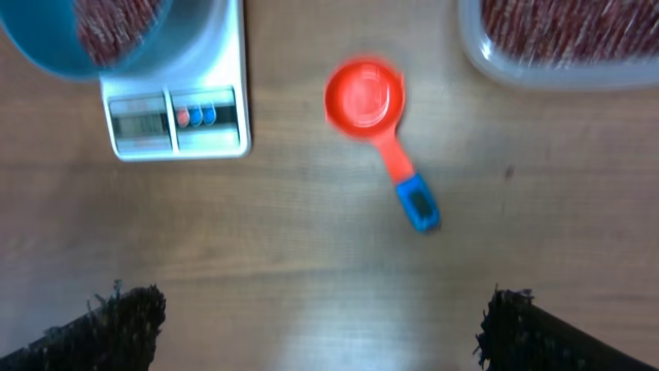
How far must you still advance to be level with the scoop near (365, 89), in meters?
0.211 meters.

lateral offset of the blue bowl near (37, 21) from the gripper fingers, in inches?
Left 9.4 inches.

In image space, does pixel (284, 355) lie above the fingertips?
No.

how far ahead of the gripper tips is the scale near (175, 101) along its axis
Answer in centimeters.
24.6 centimeters.

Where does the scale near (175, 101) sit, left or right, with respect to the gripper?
Left.

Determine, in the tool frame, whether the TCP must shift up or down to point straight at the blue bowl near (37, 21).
Up.

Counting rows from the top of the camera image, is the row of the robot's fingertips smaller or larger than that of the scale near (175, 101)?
Larger.

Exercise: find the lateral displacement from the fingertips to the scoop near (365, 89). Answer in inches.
Right 1.2 inches.

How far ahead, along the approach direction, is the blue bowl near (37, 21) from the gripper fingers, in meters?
0.230 meters.

